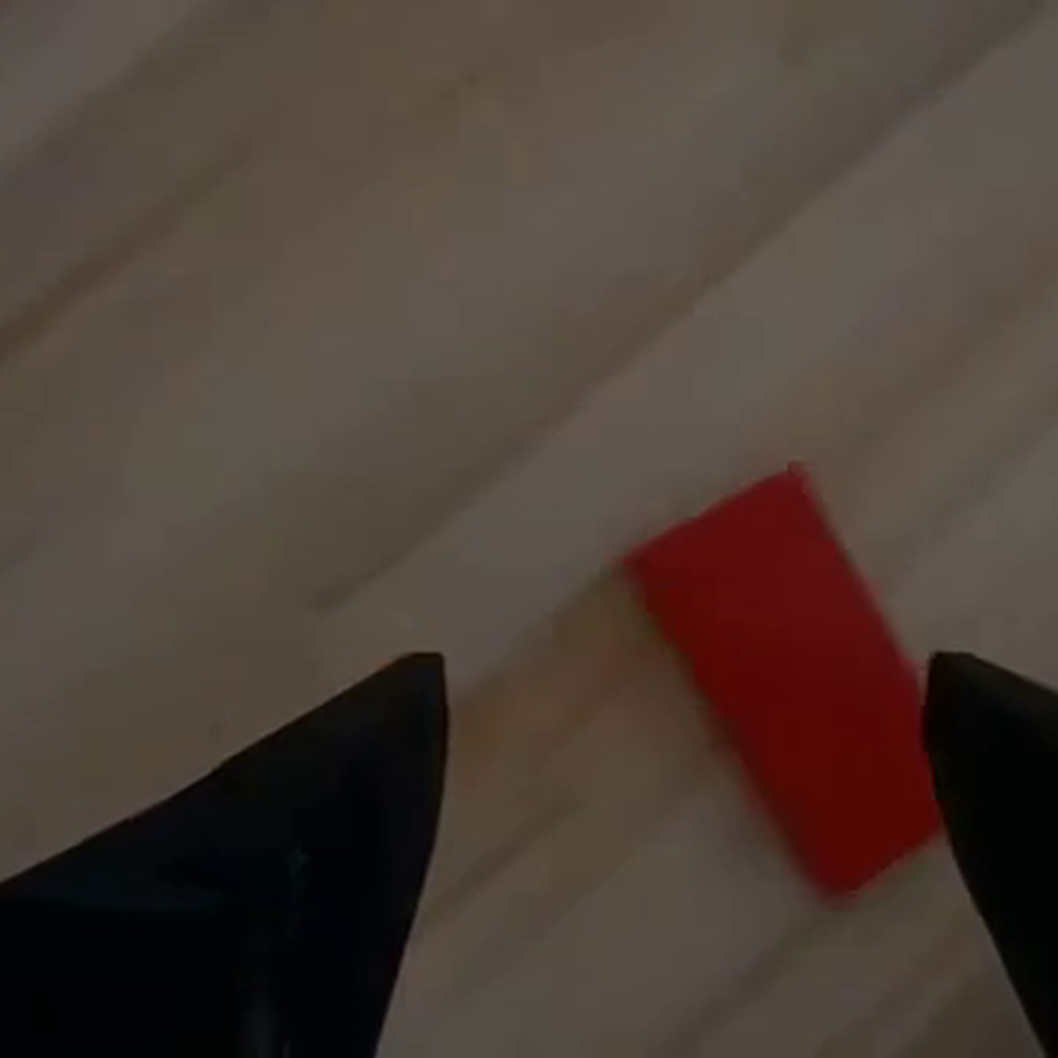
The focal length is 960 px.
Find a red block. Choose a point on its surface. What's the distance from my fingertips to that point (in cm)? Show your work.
Where the fingertips would meet: pixel (695, 703), depth ≈ 11.0 cm
Red block: pixel (753, 589), depth ≈ 15.6 cm
Forward = object depth − fingertip depth = 15.6 − 11.0 = 4.6 cm
Right of the fingertips ≈ 1.4 cm
Down from the fingertips ≈ -1.1 cm
Total distance = √(forward² + right² + down²) = √(4.6² + 1.4² + (-1.1)²) = 4.9 cm
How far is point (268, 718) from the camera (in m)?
0.149
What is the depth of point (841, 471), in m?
0.161
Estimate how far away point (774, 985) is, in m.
0.151
